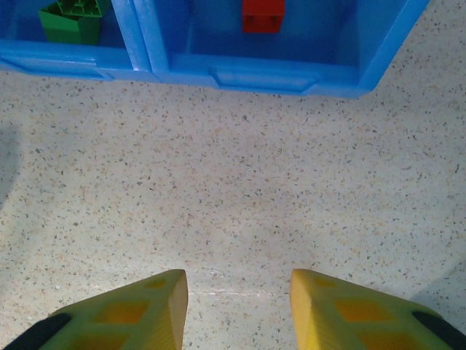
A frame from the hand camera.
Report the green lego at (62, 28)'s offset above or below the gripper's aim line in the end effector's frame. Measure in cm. up: 7.9 cm
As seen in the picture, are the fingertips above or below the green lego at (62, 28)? below
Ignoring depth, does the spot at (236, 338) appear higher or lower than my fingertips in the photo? lower
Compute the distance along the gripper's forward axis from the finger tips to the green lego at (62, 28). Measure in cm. about 18.0 cm
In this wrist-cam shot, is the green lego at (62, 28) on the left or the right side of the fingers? left
